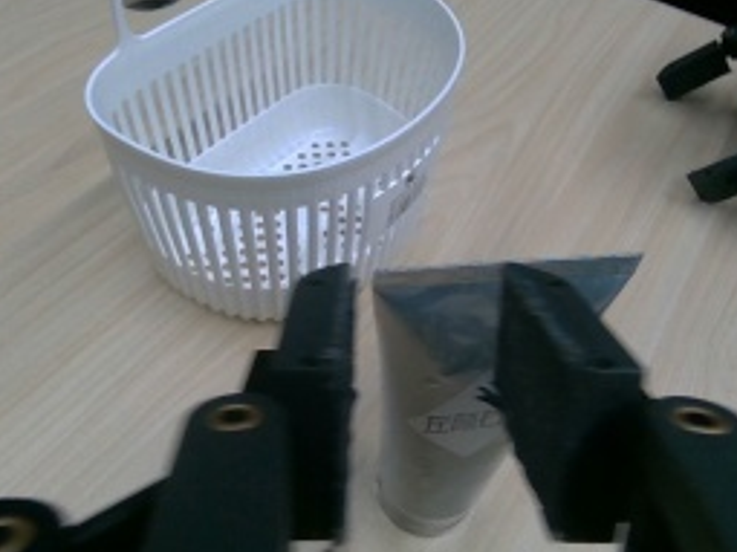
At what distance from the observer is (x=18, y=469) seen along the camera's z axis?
24.6 cm

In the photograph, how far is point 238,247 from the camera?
0.242 meters

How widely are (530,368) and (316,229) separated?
0.515 ft

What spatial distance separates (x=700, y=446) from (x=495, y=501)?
0.199 metres

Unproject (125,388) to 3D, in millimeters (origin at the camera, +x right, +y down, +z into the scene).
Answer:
(-104, 48, 269)

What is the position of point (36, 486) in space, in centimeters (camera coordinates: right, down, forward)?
(-12.8, 8.2, 24.2)

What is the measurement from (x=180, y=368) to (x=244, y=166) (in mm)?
118

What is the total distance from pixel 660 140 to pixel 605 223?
0.090m

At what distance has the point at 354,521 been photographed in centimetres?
24.2

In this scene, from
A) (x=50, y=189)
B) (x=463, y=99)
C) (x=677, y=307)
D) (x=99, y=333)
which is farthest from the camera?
(x=463, y=99)

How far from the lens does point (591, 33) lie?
46.1 centimetres

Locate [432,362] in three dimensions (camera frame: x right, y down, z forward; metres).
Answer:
(0.015, 0.020, 0.144)

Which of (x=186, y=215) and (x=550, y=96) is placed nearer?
(x=186, y=215)

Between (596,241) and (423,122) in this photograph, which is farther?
(596,241)

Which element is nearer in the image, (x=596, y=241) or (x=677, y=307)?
(x=677, y=307)

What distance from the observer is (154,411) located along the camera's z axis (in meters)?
0.263

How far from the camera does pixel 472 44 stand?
1.448 feet

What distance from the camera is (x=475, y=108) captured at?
399 mm

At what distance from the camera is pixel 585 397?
7.5 cm

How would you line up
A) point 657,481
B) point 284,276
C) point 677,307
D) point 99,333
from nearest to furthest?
point 657,481 → point 284,276 → point 99,333 → point 677,307

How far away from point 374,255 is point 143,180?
10.3cm

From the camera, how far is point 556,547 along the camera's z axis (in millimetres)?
241

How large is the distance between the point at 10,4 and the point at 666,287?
1.527ft
